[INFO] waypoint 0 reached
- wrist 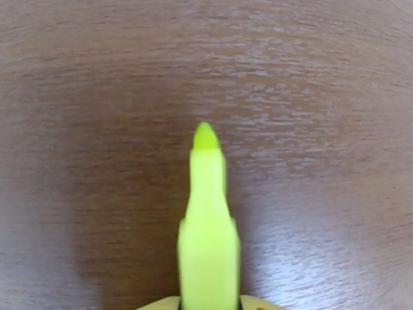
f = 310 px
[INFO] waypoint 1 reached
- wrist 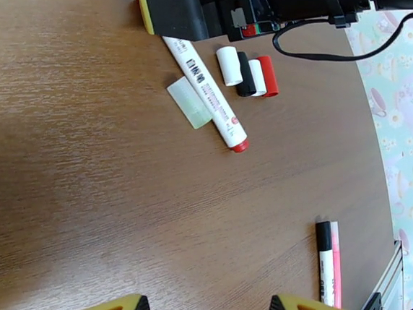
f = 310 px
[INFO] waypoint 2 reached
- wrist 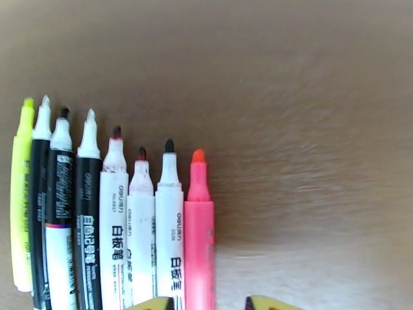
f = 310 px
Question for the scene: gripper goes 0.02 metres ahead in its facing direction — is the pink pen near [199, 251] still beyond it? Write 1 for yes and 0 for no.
1

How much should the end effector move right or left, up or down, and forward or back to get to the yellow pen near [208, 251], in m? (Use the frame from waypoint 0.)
left 0.004, then up 0.031, then back 0.005

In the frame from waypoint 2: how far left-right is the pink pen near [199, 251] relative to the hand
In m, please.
left 0.009

